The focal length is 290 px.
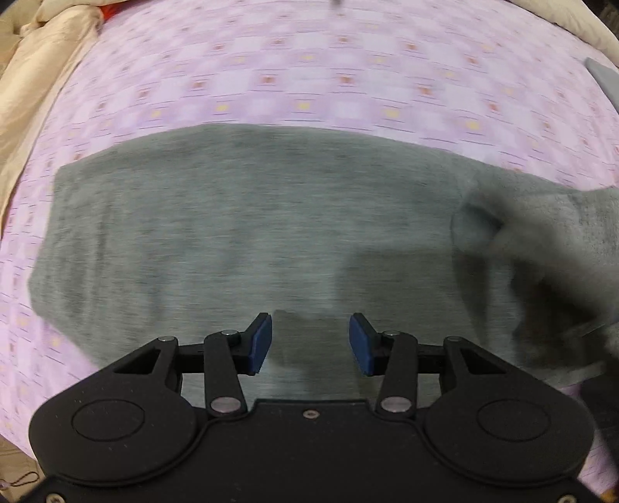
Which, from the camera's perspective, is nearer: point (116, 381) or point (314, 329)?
point (116, 381)

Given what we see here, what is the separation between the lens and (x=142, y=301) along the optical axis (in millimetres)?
163

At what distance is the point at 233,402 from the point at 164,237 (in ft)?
0.480

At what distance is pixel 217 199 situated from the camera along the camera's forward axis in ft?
0.589

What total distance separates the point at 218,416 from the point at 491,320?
0.172 m

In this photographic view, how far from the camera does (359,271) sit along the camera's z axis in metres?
0.167

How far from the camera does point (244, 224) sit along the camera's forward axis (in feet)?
0.573

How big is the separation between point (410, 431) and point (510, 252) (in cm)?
17.1

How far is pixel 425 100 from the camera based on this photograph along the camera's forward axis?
0.226 metres

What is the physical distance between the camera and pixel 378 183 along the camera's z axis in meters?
0.181

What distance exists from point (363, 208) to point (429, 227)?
4.5cm

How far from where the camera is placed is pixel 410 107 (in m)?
0.224

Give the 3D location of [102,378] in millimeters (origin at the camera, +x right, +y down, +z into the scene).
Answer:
(-59, 34, 59)

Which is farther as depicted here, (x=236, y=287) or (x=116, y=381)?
(x=236, y=287)

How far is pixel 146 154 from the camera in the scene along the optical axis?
0.624 ft

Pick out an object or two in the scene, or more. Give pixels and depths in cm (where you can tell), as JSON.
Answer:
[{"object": "pink patterned bedsheet", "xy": [310, 70], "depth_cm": 24.6}, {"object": "cream quilt", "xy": [35, 74]}, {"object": "grey pants", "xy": [248, 232], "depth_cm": 17.3}]

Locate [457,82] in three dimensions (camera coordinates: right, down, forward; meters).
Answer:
(0.152, -0.186, 0.234)
